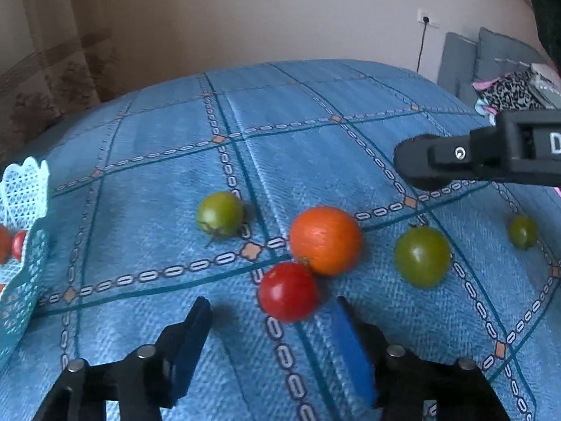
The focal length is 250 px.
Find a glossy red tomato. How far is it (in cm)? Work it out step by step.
Pixel: (288, 292)
Endpoints: (277, 264), (298, 321)
Apparent size = √((298 - 277)² + (321 - 264)²) = 61 px
Physical size ≈ 2.9 cm
Depth = focal length · physical size / apparent size = 250 · 2.9 / 61 = 11.9 cm
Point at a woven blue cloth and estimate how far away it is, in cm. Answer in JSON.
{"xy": [173, 166], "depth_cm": 20.2}
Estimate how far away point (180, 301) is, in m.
0.131
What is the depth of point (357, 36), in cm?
85.9
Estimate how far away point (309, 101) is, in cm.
27.2
